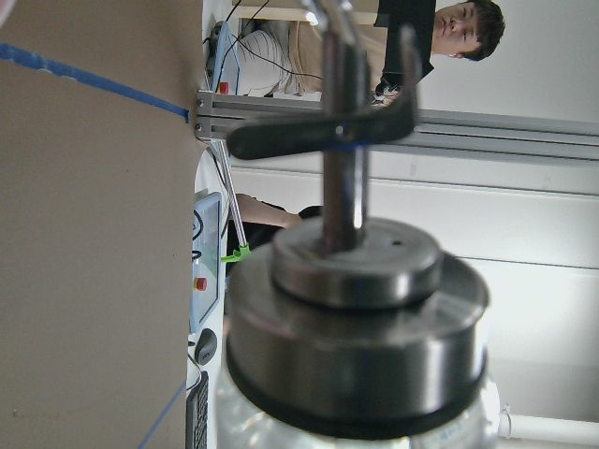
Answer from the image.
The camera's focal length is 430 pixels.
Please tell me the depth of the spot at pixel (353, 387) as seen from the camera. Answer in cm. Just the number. 13.8
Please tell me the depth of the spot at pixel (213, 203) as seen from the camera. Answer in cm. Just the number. 103.7
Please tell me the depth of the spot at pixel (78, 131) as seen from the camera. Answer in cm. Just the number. 33.2
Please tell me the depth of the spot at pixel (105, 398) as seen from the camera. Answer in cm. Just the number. 41.3
